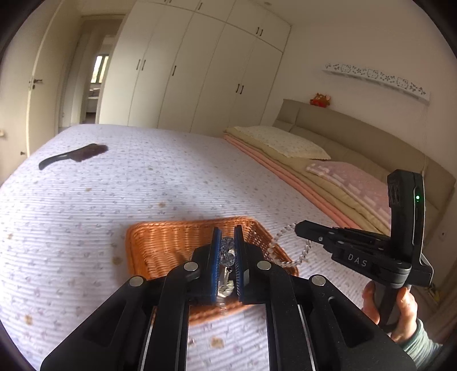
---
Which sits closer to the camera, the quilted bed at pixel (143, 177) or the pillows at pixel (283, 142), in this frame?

the quilted bed

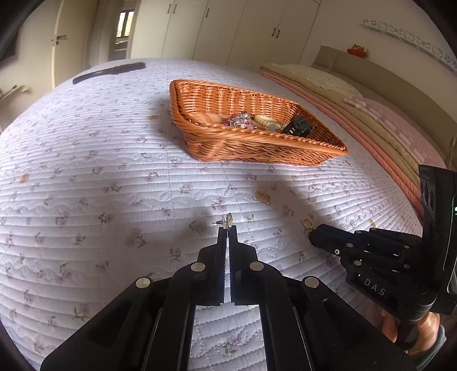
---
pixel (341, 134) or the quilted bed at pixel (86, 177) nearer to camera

the quilted bed at pixel (86, 177)

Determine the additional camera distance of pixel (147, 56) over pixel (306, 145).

~114.9 cm

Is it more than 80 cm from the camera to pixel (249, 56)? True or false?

true

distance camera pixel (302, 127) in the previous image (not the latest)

~154.3 cm

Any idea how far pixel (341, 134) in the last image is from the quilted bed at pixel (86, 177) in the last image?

~78.5 cm

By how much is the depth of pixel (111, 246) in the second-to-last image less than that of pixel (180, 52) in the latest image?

117.1 cm

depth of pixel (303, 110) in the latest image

~33.5 cm

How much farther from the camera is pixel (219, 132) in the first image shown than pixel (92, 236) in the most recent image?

209.1 cm

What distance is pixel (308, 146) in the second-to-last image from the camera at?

~109.7 cm

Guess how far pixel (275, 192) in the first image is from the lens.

~78.9 cm

